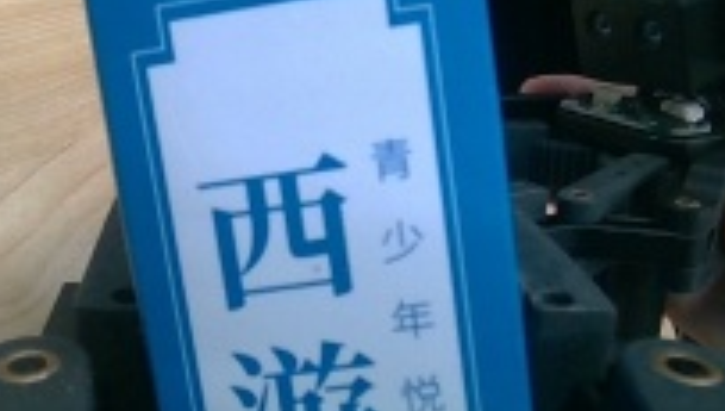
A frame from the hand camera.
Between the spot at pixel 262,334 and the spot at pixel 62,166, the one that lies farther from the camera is the spot at pixel 62,166.
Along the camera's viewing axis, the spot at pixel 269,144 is 59 mm out.
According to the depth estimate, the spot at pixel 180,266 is 60 mm from the camera.
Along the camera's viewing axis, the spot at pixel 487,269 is 63 mm out.
